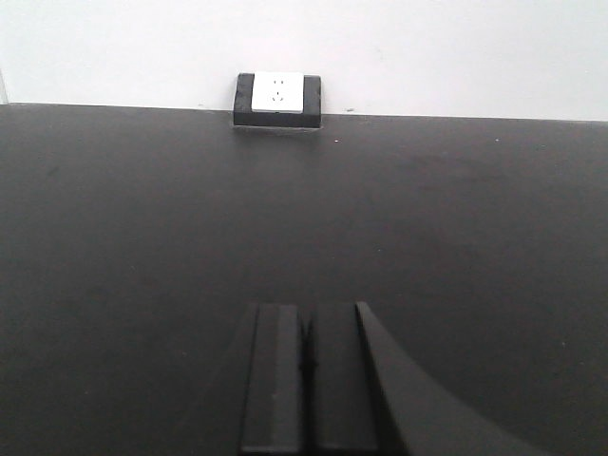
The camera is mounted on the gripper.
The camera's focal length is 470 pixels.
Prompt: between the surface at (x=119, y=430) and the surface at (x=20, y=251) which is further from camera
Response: the surface at (x=20, y=251)

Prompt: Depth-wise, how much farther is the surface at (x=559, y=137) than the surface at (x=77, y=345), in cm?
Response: 42.9 cm

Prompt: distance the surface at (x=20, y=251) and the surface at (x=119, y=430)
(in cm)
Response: 24.3 cm

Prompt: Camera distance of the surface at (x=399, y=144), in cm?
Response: 72.6 cm

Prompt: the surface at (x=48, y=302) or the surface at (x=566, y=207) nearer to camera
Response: the surface at (x=48, y=302)

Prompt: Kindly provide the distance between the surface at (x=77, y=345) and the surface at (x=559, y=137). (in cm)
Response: 75.1 cm

